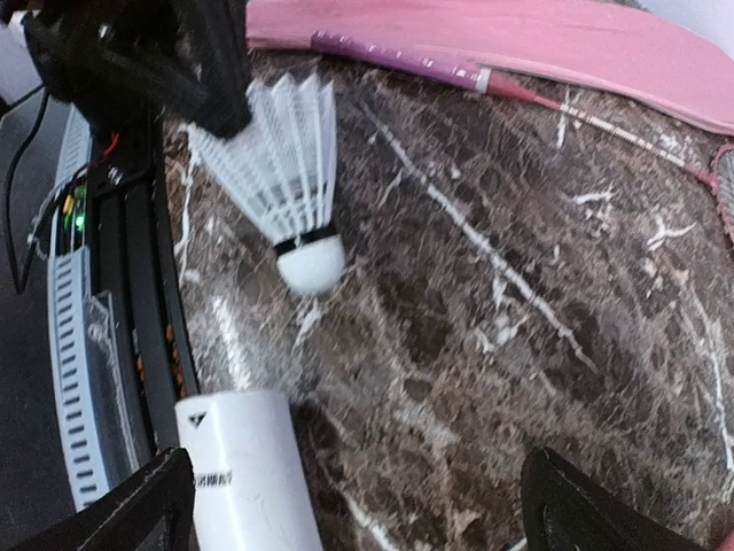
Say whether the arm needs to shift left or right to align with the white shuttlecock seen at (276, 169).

Should be left.

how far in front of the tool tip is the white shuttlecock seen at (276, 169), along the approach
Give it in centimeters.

It's 7.6 cm.

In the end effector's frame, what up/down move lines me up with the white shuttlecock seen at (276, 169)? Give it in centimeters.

Move the gripper 6.3 cm up.

